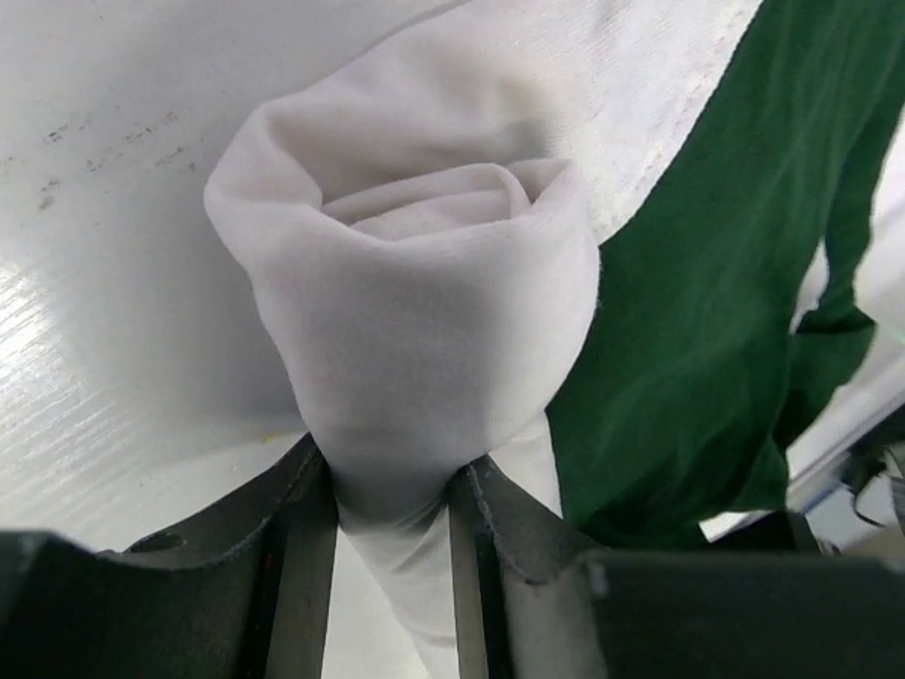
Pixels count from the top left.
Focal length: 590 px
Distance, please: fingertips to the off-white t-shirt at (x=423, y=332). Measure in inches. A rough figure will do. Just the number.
2
